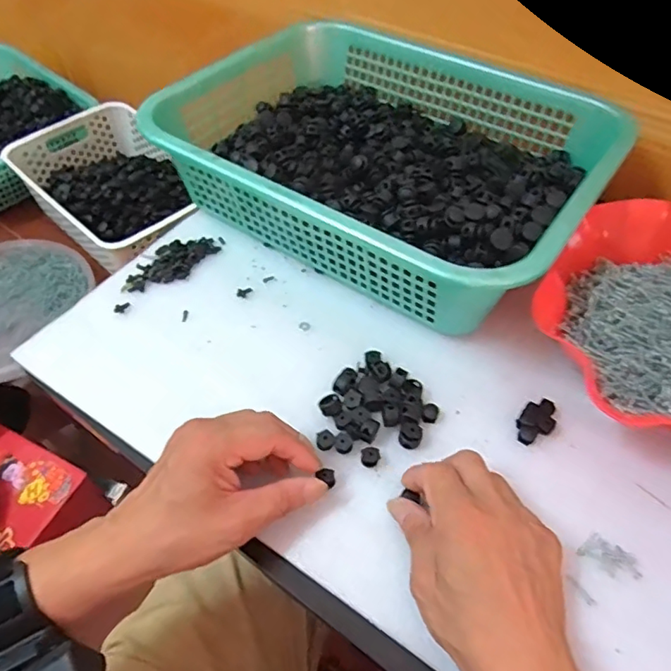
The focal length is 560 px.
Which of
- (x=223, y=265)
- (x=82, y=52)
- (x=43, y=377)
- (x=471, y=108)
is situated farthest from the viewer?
(x=82, y=52)

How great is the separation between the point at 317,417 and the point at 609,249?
0.308m

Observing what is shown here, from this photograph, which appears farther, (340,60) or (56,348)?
(340,60)

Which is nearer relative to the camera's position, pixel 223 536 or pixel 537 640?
pixel 537 640

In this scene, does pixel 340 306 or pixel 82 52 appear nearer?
pixel 340 306

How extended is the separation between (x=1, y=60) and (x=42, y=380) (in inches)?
37.68

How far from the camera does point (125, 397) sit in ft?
1.481

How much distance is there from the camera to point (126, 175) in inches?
33.99

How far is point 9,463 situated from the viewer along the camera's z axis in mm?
742

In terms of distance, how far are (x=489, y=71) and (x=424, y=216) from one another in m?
0.227

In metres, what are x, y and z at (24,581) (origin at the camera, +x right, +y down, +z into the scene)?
(-0.177, 0.139, 0.315)

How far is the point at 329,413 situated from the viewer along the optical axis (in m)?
0.417

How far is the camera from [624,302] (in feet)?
1.435

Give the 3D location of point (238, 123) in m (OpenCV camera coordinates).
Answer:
(-0.106, -0.232, 0.608)

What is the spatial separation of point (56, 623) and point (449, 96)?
1.948 ft

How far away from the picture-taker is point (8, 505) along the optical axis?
711mm

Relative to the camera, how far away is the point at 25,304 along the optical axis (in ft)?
2.588

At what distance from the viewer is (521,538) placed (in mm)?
314

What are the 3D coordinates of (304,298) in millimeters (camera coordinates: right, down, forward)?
(-29, -34, 506)

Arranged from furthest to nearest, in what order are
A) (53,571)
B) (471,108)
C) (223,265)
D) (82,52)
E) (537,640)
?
1. (82,52)
2. (471,108)
3. (223,265)
4. (53,571)
5. (537,640)

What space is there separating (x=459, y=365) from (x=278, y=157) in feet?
0.861

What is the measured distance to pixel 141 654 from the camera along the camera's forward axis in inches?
17.63

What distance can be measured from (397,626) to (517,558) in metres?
0.090
